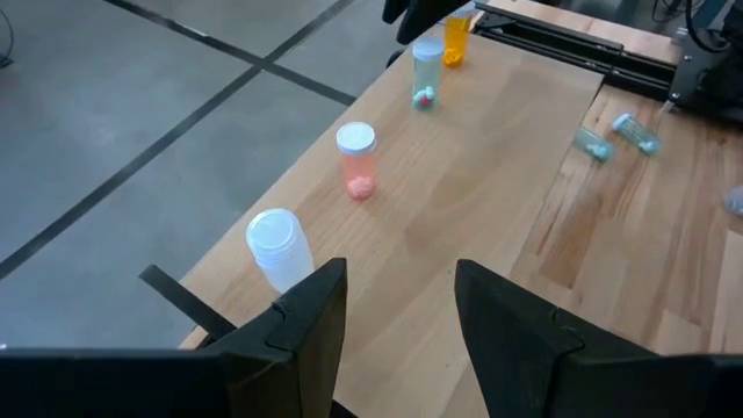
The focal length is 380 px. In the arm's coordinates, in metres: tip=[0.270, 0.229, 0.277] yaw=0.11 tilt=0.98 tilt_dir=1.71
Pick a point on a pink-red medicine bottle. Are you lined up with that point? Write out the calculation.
Pink-red medicine bottle: pixel (354, 137)
Going straight down, the gripper lands at: (401, 384)
Gap right in the image ≈ -0.027 m
Gap up in the image ≈ 0.142 m
Image right, in the arm's axes = (cos(yaw), sin(yaw)) = (cos(0.11), sin(0.11)) = (0.994, 0.110)
Image up, in the arm's axes = (-sin(yaw), cos(yaw)) = (-0.110, 0.994)
Move = gap right · image right + gap up · image up = -0.027 · (0.994, 0.110) + 0.142 · (-0.110, 0.994) = (-0.042, 0.138) m
Target = tip + move = (0.270, 0.229) + (-0.042, 0.138) = (0.228, 0.367) m
Distance to move = √((-0.042)² + 0.138²) = 0.144 m
Lined up (within 0.02 m)? 0.144 ≥ 0.02, so no
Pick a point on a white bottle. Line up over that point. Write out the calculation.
White bottle: pixel (274, 233)
Going straight down, the gripper lands at: (401, 384)
Gap right in the image ≈ -0.072 m
Gap up in the image ≈ 0.069 m
Image right, in the arm's axes = (cos(yaw), sin(yaw)) = (cos(0.11), sin(0.11)) = (0.994, 0.110)
Image up, in the arm's axes = (-sin(yaw), cos(yaw)) = (-0.110, 0.994)
Move = gap right · image right + gap up · image up = -0.072 · (0.994, 0.110) + 0.069 · (-0.110, 0.994) = (-0.079, 0.061) m
Target = tip + move = (0.270, 0.229) + (-0.079, 0.061) = (0.191, 0.290) m
Distance to move = √((-0.079)² + 0.061²) = 0.100 m
Already lined up (within 0.02 m)? 0.100 ≥ 0.02, so no
